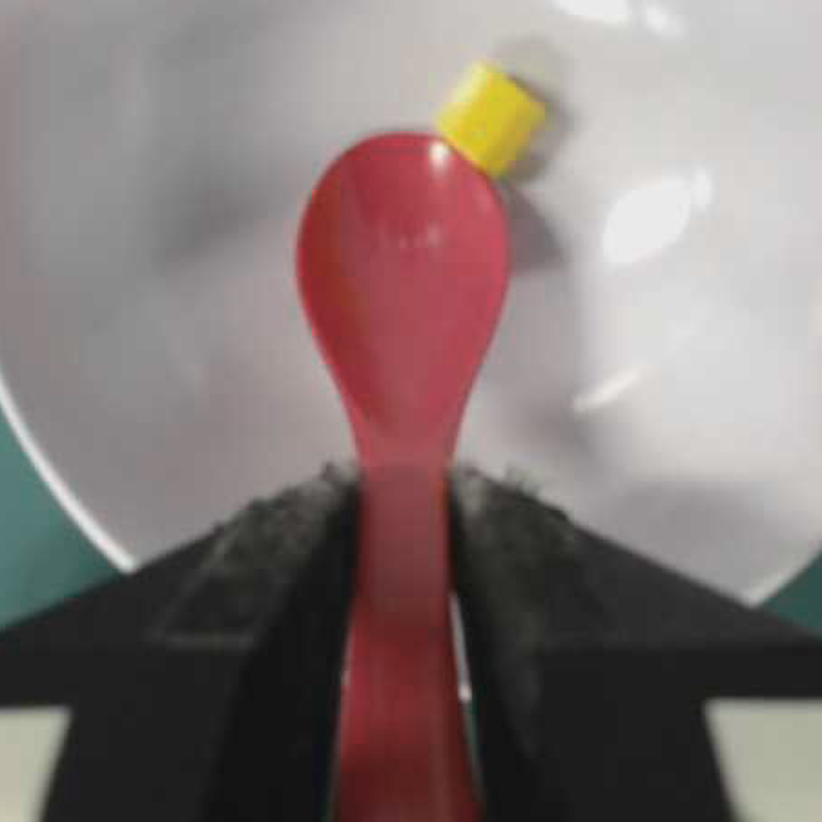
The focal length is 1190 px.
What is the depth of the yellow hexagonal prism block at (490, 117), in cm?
21.9
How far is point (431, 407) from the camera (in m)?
0.172
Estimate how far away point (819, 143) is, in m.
0.187
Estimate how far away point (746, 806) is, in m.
0.072
